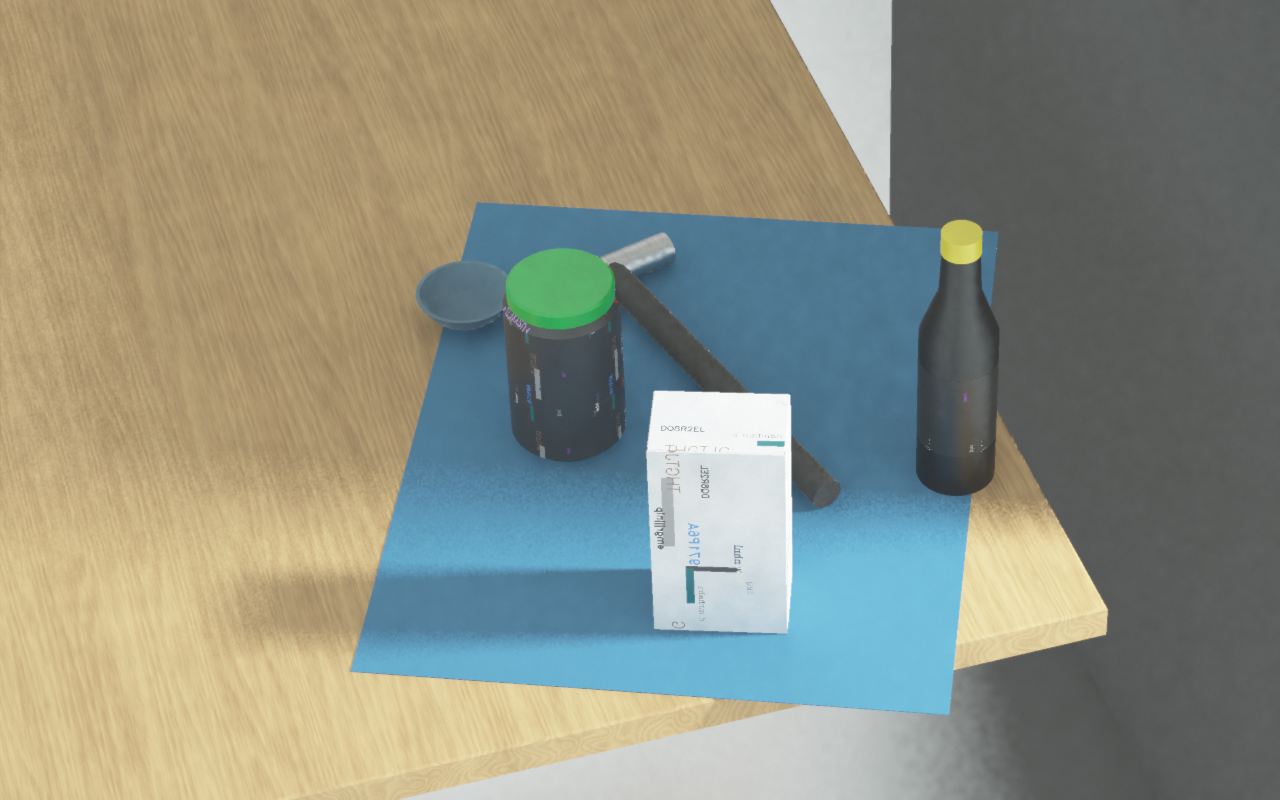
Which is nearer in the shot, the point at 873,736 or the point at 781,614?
the point at 781,614

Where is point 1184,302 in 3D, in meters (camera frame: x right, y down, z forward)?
(0.483, -0.087, 3.379)

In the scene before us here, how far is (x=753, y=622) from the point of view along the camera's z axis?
277.4 cm

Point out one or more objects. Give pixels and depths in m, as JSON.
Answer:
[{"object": "box", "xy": [720, 511], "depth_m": 2.704}, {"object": "bowl", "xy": [462, 294], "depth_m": 3.080}]

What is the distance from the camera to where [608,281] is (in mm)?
2859

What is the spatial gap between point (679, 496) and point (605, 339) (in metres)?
0.205

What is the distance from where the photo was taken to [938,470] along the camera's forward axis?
2873mm

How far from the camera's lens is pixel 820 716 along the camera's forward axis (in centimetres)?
386.0

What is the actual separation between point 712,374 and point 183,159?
0.553m

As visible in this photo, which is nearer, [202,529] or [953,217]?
[202,529]

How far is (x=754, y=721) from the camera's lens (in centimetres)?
385.8

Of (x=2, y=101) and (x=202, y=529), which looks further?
(x=2, y=101)

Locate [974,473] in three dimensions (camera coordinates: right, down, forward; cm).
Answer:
(25.2, 5.5, 287.3)

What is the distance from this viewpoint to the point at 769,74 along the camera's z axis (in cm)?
330.0

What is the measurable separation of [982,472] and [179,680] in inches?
24.48

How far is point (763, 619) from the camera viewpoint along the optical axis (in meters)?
2.771

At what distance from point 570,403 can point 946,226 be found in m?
0.327

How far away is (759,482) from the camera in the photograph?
2.683m
